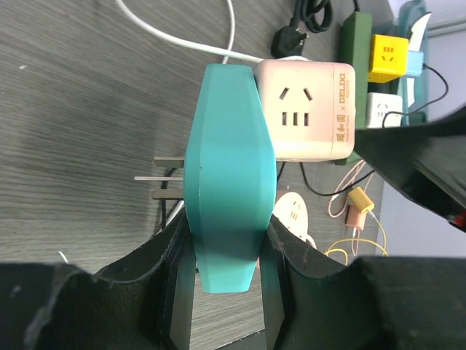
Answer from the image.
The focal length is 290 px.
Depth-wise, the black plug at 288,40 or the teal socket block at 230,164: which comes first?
The teal socket block.
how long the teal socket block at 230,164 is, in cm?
13.1 cm.
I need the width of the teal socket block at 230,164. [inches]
1.2 in.
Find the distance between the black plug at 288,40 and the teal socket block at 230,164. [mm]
288 mm.
